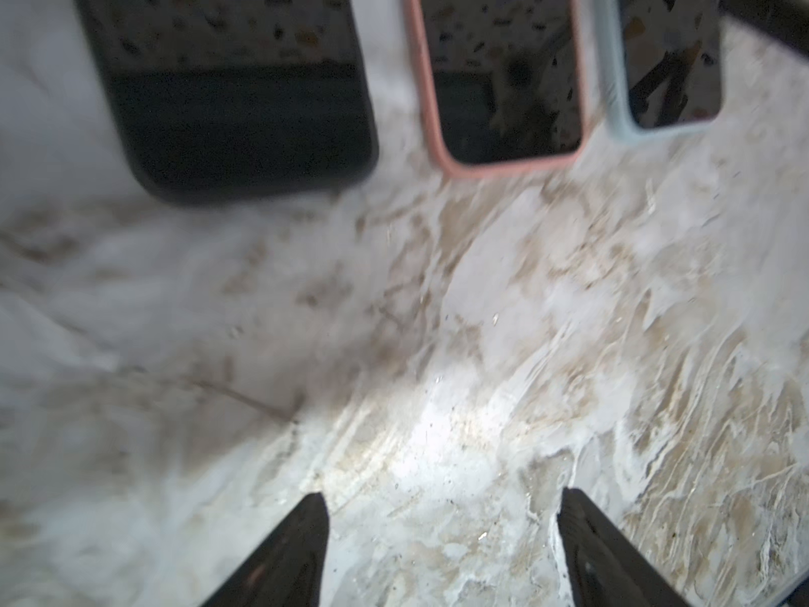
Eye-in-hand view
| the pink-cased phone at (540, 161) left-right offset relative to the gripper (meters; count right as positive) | 0.04 |
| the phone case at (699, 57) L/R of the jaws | right |
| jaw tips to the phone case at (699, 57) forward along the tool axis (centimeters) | 15 |
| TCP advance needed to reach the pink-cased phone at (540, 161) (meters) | 0.10 |
